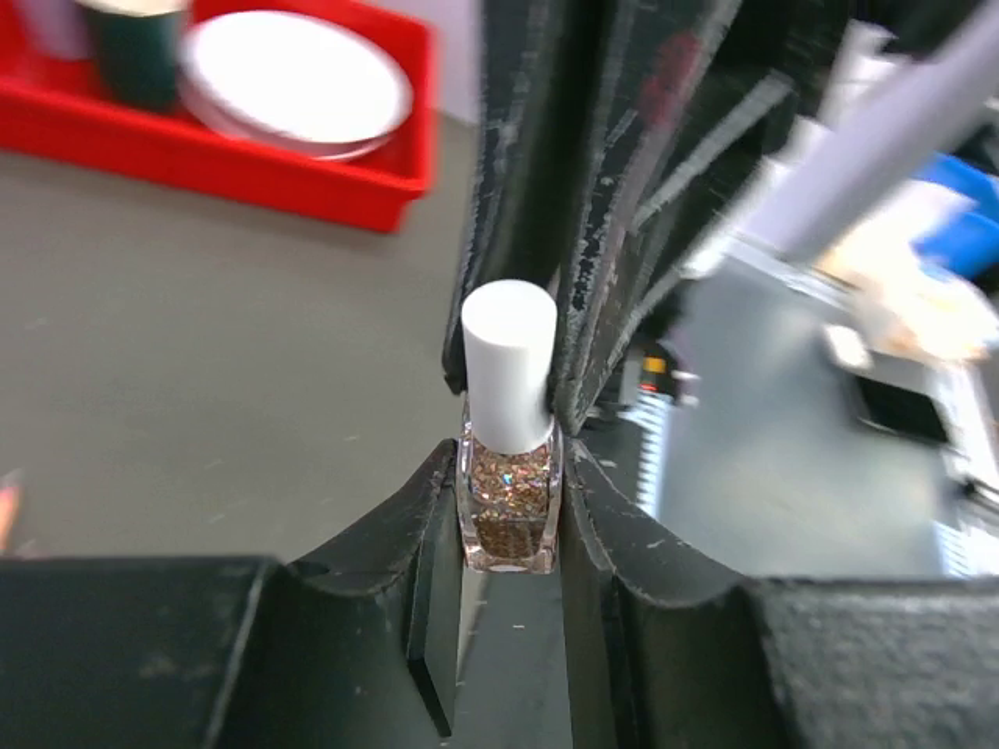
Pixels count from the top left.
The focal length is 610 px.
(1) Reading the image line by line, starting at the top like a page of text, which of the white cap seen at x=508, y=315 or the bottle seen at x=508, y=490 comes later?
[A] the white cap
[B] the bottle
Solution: B
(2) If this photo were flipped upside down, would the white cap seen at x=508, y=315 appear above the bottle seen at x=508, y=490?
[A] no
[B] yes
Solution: A
